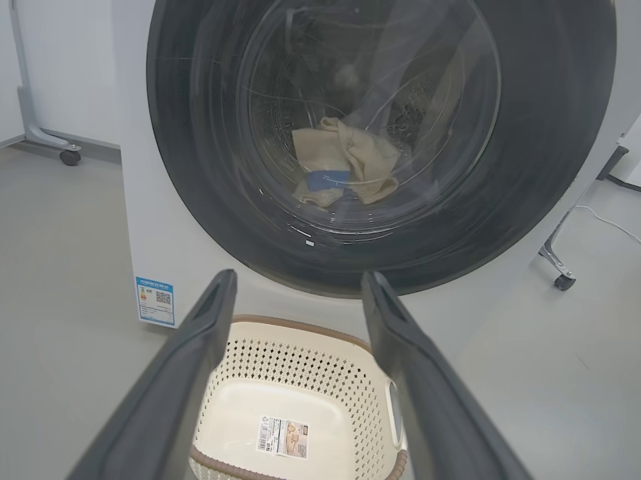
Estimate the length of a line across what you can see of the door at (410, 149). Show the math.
Real span ≈ 47.7 cm
Edges: (157, 149), (591, 149)
Span in pixels = 591 - 157 = 434 px
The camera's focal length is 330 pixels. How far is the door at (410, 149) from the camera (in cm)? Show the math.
Distance from the camera = focal length · real span / span in pixels = 330 · 47.7 / 434 = 36.3 cm
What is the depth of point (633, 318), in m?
1.06
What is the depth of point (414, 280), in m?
0.45
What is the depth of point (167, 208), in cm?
47.1
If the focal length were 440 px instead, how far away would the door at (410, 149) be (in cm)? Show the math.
Distance from the camera = focal length · real span / span in pixels = 440 · 47.7 / 434 = 48.4 cm
